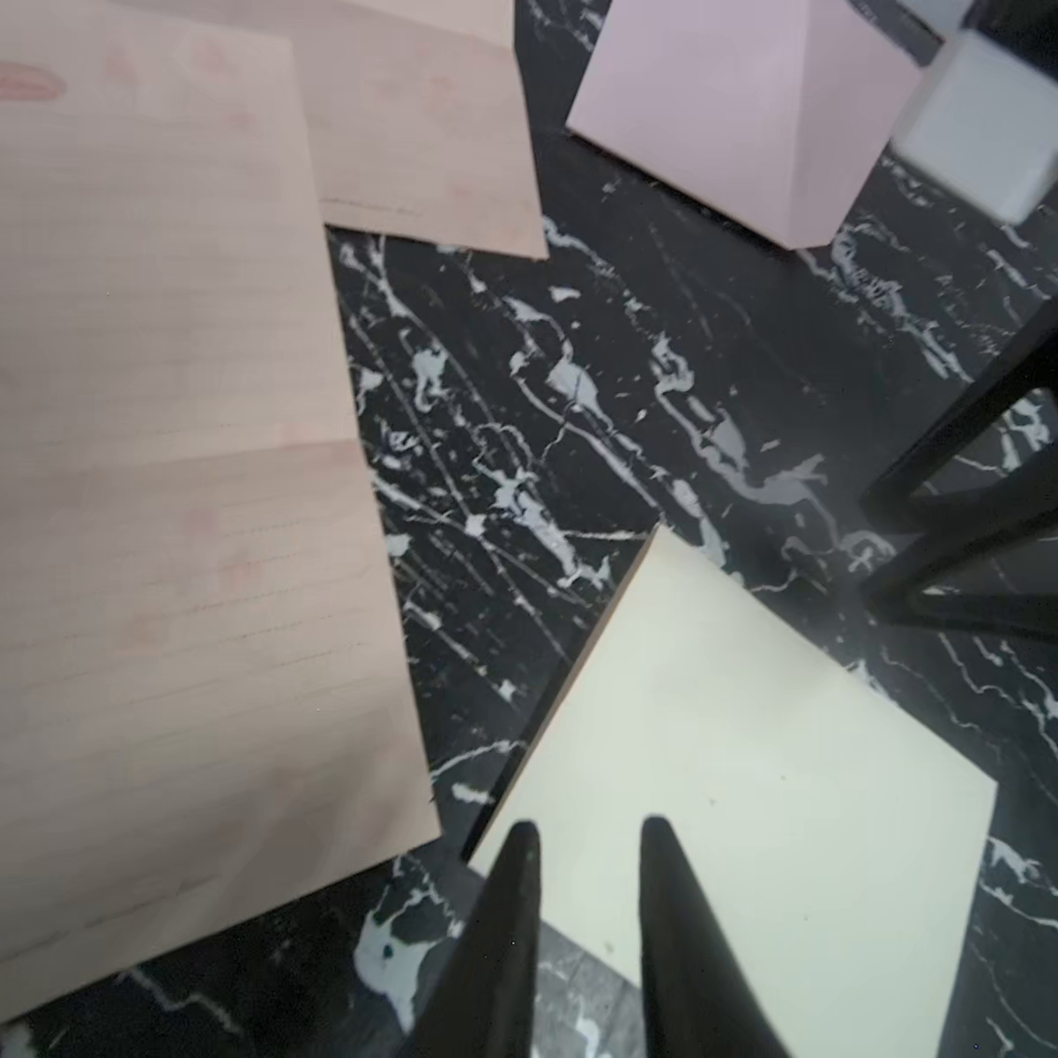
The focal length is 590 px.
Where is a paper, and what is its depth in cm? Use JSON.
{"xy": [711, 725], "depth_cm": 17.9}
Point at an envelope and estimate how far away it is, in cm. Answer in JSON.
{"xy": [746, 97], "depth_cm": 29.5}
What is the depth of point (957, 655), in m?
0.226
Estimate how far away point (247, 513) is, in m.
0.148
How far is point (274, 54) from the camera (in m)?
0.158
